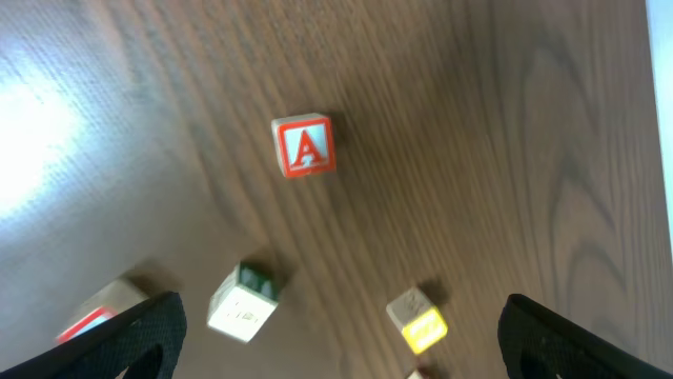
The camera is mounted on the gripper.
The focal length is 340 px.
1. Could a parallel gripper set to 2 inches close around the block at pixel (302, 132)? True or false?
true
